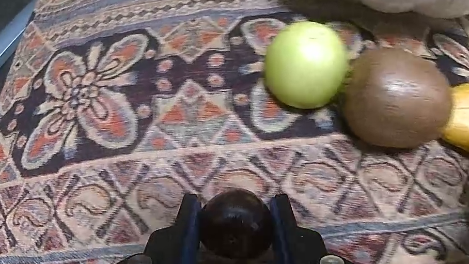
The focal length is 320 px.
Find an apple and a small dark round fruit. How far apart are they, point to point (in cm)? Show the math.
Apple: at (306, 60), depth ~ 15.4 cm
Small dark round fruit: at (237, 225), depth ~ 10.1 cm
Offset across the image ~ 7.4 cm
Depth offset = 15.4 - 10.1 = 5.3 cm
Total distance = sqrt(offset across the image**2 + depth offset**2) = sqrt(7.4**2 + 5.3**2) = 9.1 cm
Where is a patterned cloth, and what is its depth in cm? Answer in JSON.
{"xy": [134, 99], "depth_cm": 18.5}
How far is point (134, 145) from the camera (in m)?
0.17
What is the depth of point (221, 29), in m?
0.21
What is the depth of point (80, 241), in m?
0.14
